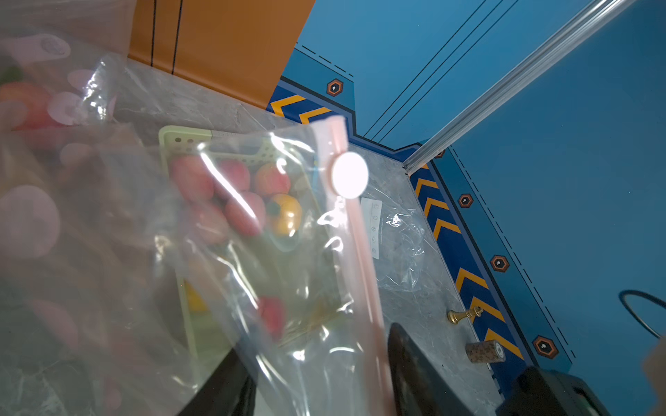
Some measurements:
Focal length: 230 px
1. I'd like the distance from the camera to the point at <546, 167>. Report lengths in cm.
Approximately 60.5 cm.
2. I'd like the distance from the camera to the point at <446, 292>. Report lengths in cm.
Approximately 63.4 cm.
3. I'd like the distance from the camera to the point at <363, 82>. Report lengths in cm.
Approximately 60.1 cm.
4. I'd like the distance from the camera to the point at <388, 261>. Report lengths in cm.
Approximately 55.6 cm.
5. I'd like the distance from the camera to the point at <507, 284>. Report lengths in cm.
Approximately 64.3 cm.
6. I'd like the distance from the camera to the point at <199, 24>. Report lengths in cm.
Approximately 42.6 cm.
